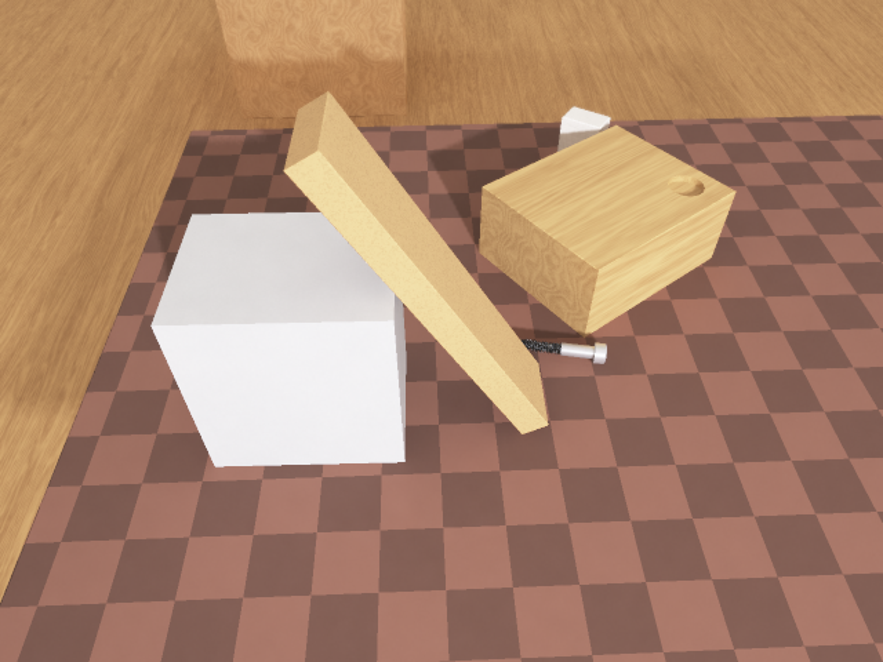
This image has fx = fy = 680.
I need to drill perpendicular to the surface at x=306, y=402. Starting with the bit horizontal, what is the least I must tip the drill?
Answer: 0°
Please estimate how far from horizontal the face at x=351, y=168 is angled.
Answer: 59°
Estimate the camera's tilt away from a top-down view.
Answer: 43°
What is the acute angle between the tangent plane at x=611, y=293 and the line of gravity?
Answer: 0°
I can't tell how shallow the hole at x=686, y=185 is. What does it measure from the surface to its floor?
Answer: 0.005 m
